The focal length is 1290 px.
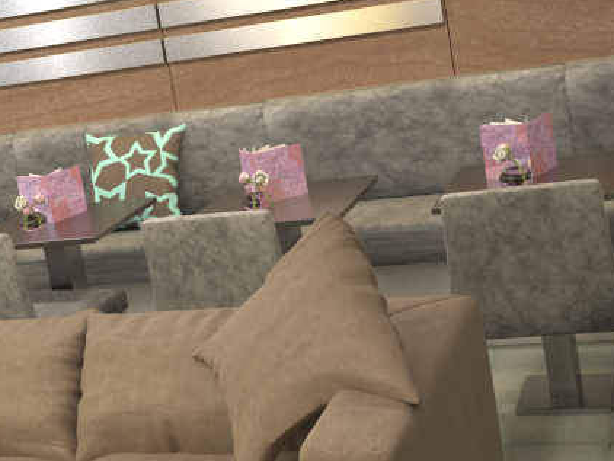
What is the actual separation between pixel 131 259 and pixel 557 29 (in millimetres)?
1666

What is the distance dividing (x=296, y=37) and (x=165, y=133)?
598mm

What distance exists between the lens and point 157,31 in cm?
487

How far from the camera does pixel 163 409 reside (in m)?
2.74

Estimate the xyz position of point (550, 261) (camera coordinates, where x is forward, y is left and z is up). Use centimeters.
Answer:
(318, -58, -7)

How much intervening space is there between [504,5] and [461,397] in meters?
2.25

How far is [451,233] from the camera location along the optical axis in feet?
10.5

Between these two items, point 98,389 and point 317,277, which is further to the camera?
point 98,389

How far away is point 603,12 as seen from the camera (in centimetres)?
442

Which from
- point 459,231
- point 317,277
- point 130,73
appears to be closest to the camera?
point 317,277

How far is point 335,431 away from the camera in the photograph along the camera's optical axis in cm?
222

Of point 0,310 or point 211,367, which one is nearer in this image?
point 211,367

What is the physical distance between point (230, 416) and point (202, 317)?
0.35 m

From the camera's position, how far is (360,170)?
462 cm

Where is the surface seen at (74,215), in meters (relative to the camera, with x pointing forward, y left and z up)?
(4.21, 0.77, 0.05)

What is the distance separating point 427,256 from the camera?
4.22 metres

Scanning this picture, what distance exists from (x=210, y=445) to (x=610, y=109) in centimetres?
216

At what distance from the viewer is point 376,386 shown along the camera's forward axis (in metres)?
2.33

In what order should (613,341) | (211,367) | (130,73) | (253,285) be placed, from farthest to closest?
1. (130,73)
2. (613,341)
3. (253,285)
4. (211,367)

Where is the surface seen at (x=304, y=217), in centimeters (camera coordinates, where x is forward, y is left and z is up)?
(367, 1, 4)

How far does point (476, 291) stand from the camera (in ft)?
10.6

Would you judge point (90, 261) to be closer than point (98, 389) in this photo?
No

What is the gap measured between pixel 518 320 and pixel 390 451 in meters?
1.18
